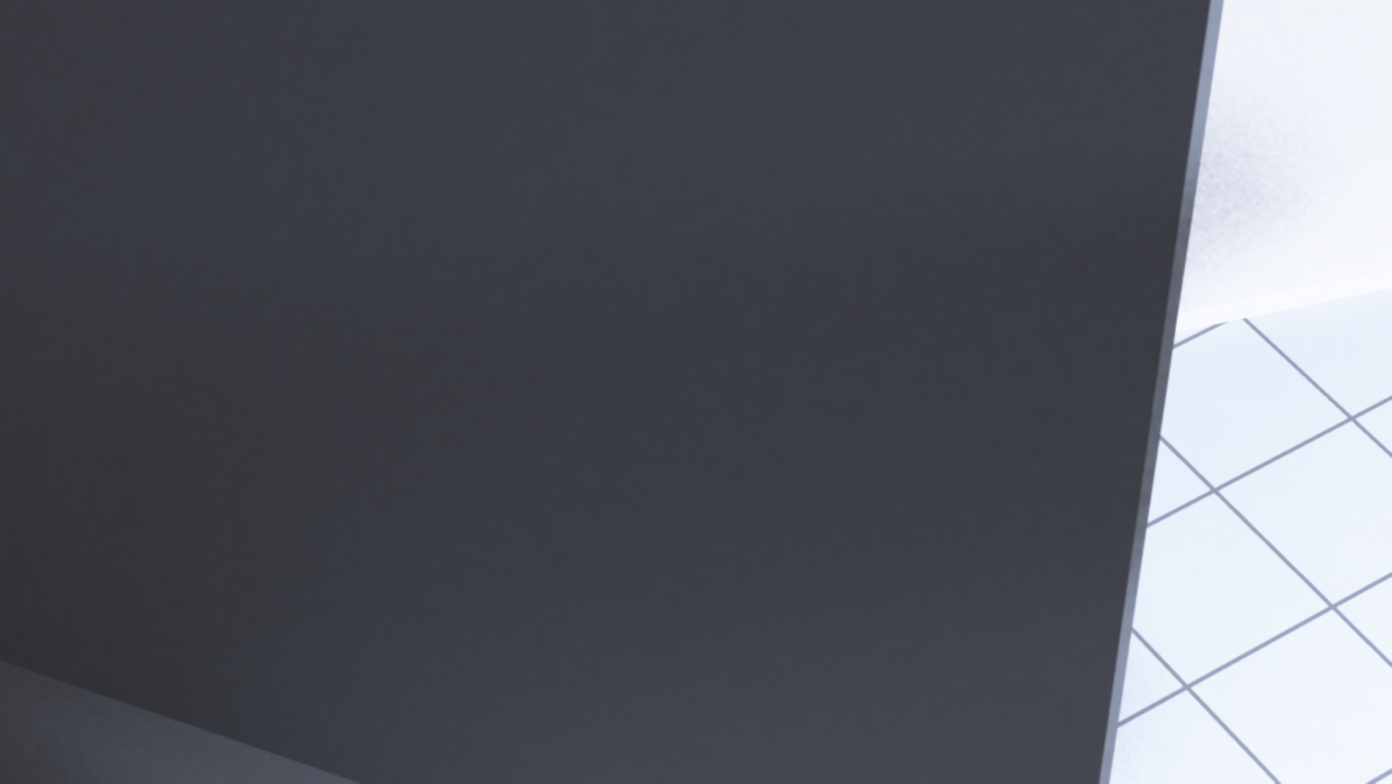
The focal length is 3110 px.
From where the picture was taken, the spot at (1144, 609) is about 68.4cm away.
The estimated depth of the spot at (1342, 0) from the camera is 81.6cm.
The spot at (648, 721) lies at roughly 49.1cm from the camera.
